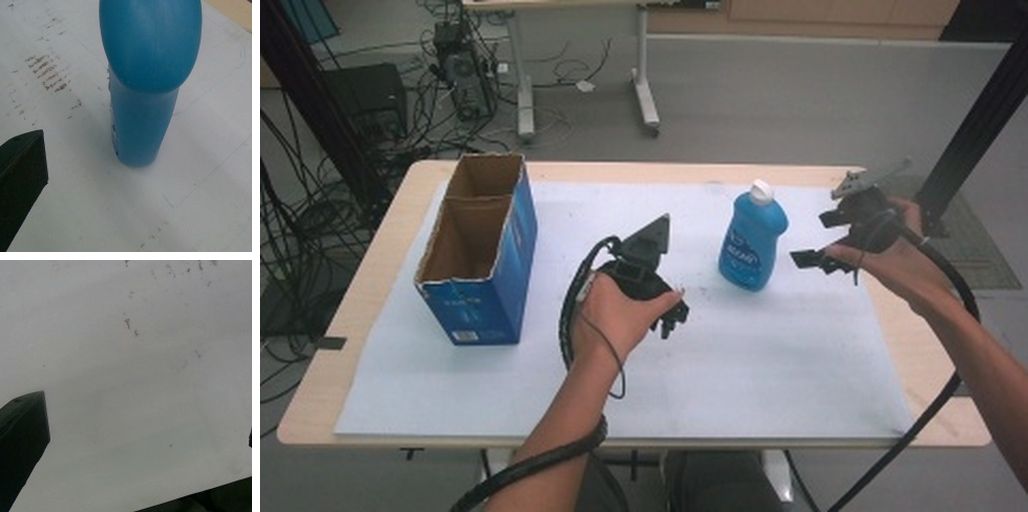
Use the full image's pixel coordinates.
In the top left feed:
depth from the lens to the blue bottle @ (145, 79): 11.0 cm
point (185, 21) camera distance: 10.4 cm
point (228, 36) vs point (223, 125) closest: Point (223, 125)
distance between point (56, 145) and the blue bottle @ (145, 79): 16.8 cm
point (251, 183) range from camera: 23.1 cm
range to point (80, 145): 24.8 cm
